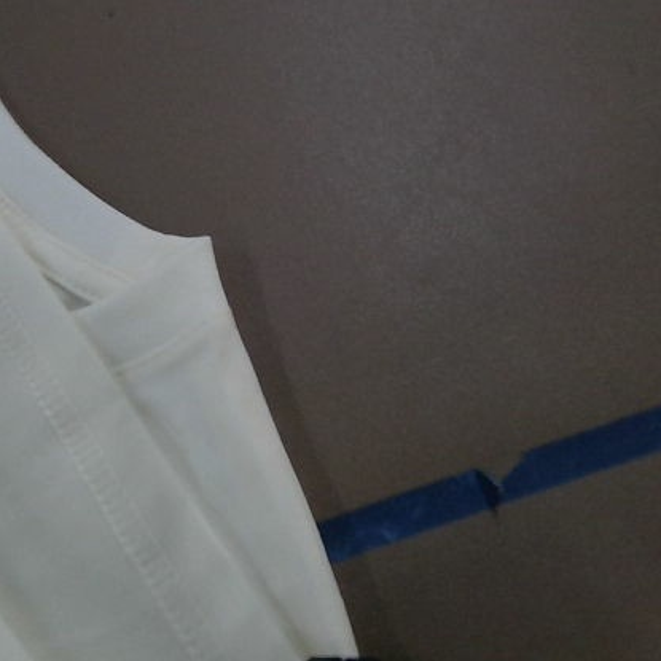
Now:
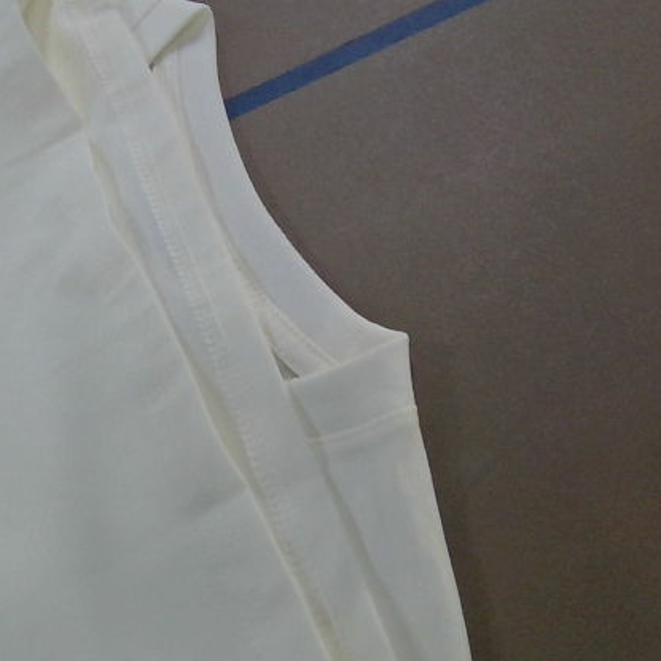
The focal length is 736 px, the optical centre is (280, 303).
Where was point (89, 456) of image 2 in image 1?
out of view
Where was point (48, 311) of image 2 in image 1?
out of view
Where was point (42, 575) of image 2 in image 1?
out of view
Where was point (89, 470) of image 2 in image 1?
out of view
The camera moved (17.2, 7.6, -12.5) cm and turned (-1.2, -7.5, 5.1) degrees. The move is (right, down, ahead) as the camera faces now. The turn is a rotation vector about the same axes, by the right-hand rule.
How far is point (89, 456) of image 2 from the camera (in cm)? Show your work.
In image 1: out of view, so can't triangulate
Depth ≈ 24.4 cm
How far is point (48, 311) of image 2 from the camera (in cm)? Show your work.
In image 1: out of view, so can't triangulate
Depth ≈ 26.8 cm
